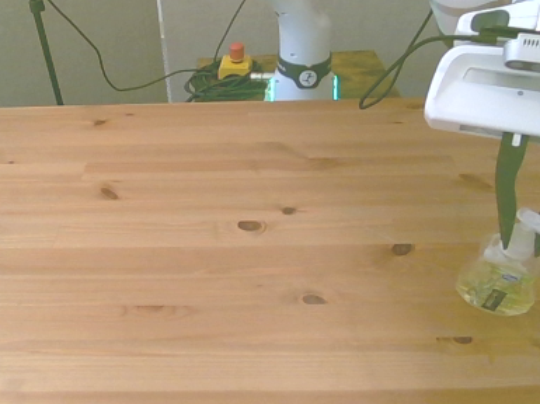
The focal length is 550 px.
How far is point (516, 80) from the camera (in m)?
0.489
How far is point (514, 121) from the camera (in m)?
0.478
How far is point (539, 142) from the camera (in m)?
0.494
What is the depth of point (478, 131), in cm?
51.4
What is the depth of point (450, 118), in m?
0.500
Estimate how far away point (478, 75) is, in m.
0.502
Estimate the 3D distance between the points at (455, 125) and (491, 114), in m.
0.034
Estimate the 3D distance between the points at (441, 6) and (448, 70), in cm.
9.9
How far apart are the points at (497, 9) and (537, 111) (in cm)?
13.0
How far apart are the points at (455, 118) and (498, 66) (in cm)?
6.0
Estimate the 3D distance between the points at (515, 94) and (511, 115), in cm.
2.0
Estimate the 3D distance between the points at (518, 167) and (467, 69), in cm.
9.9
